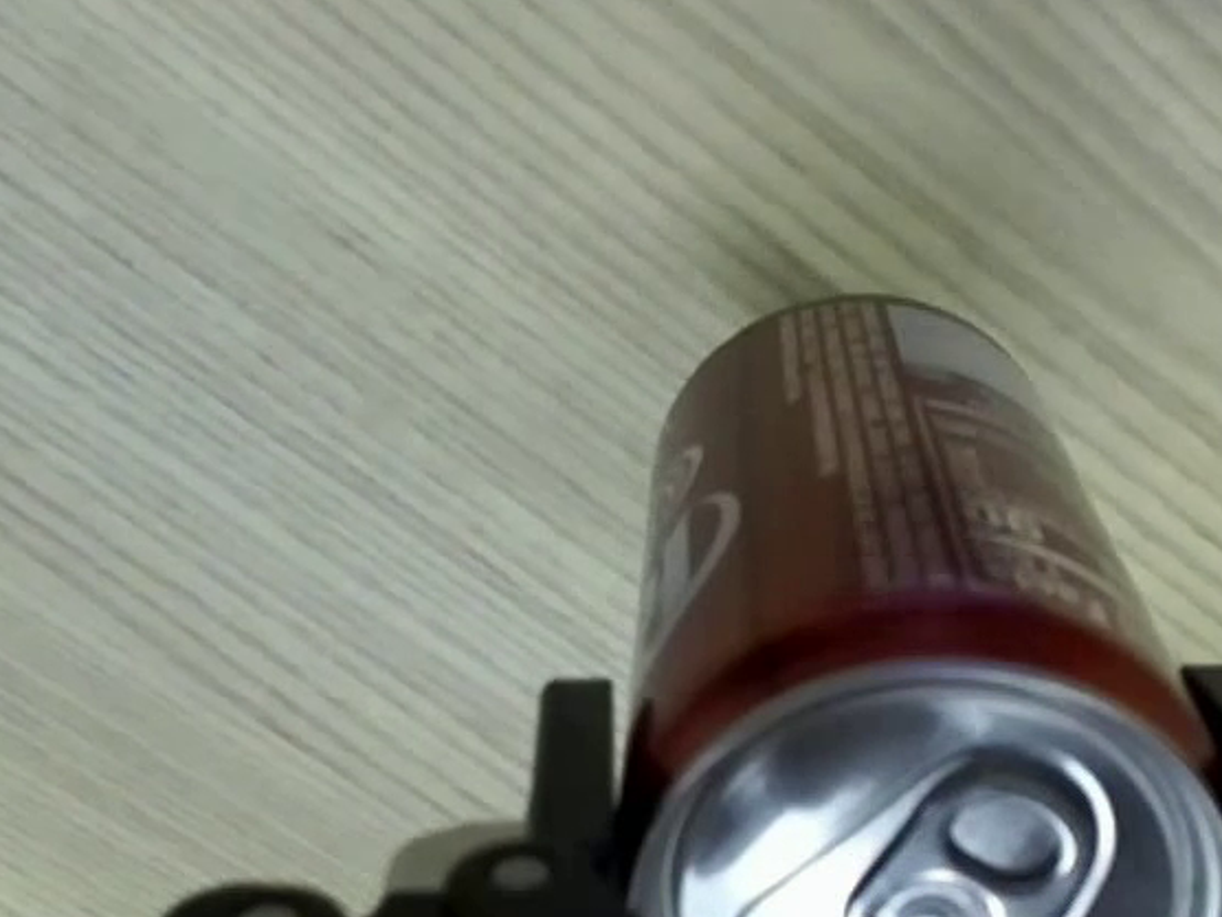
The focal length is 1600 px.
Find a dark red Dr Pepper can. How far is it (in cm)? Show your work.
Pixel: (935, 847)
Endpoints: (638, 858), (1141, 611)
Size in the image = √((1141 - 638)² + (858 - 611)²) = 560 px
Physical size ≈ 5.1 cm
Distance = focal length × physical size / size in the image = 1600 × 5.1 / 560 = 14.6 cm
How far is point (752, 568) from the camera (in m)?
0.155
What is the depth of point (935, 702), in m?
0.135
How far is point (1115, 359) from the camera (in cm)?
26.8
